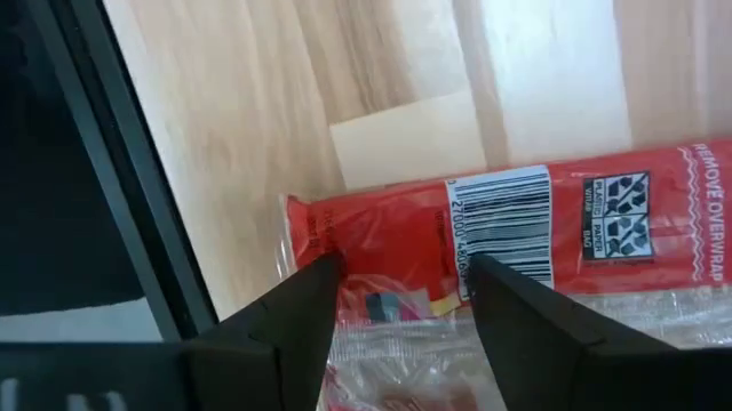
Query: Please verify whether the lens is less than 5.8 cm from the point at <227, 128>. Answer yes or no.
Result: no
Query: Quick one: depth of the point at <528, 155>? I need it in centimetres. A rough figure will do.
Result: about 11 cm
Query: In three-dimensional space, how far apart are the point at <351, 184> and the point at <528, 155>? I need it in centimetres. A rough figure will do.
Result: about 5 cm
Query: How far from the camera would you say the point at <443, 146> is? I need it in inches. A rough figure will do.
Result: about 4 in
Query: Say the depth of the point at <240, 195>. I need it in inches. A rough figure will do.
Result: about 5 in
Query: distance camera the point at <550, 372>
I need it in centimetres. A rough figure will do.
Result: about 7 cm
